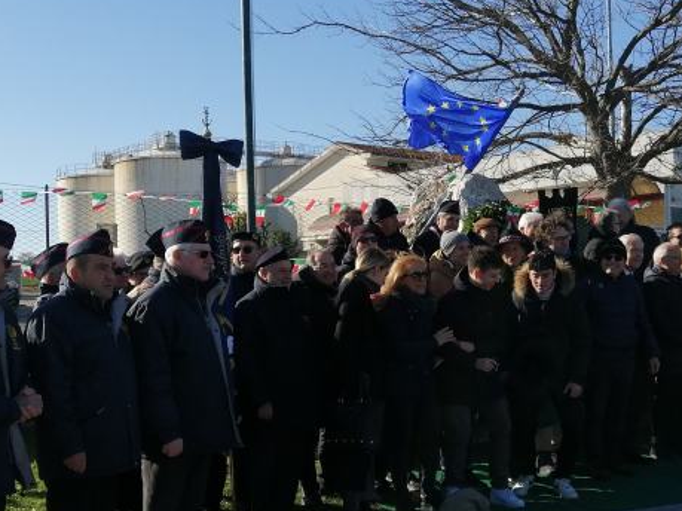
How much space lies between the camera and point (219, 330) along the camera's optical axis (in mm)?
5723

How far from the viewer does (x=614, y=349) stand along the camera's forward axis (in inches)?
319

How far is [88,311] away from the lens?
194 inches

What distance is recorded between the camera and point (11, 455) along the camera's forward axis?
4.47 meters

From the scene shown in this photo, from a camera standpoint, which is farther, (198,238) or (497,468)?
(497,468)

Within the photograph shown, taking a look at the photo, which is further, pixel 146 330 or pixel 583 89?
pixel 583 89

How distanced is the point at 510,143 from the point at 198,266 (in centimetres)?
1073

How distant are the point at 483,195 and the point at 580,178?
10610 mm

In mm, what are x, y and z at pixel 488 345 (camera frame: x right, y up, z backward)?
(1124, -686, -7288)

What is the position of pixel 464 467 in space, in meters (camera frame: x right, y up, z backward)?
(0.92, -1.58, -7.10)

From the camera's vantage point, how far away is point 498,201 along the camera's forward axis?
12.4 metres

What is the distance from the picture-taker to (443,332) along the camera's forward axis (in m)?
7.07

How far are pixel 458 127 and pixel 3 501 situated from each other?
946 centimetres

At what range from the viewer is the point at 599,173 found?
15.5 m

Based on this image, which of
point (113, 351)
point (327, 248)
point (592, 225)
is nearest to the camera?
point (113, 351)

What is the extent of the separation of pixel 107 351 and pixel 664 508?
4.32 meters

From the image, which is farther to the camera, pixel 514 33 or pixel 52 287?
pixel 514 33

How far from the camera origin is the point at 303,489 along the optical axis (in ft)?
23.9

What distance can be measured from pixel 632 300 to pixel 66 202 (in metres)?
42.9

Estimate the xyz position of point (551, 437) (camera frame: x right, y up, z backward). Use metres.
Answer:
(1.86, -1.60, -8.34)

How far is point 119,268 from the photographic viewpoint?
7380mm

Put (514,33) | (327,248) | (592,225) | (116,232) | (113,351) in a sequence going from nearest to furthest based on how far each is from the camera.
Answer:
(113,351) < (327,248) < (592,225) < (514,33) < (116,232)

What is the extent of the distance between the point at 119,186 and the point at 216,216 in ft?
141
